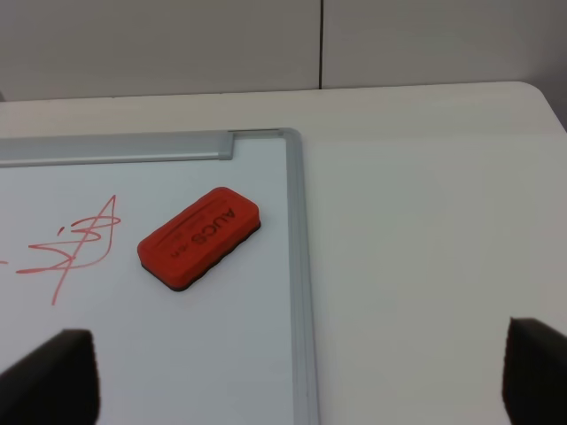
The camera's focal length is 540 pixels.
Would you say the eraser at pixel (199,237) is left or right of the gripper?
left
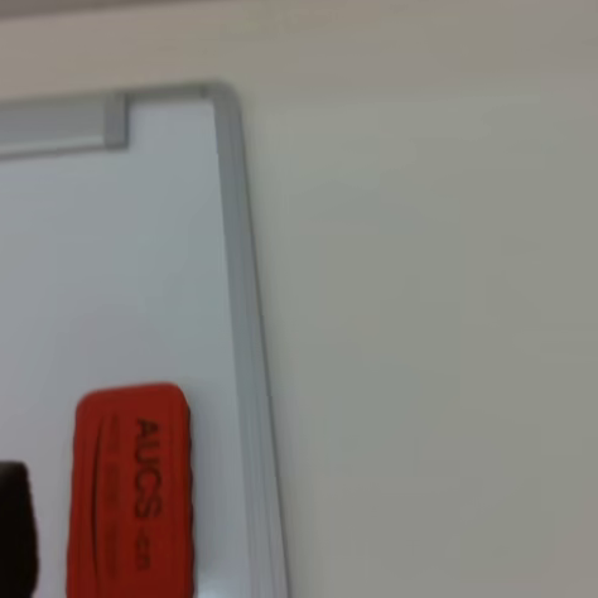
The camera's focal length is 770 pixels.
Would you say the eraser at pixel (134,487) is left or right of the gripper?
left
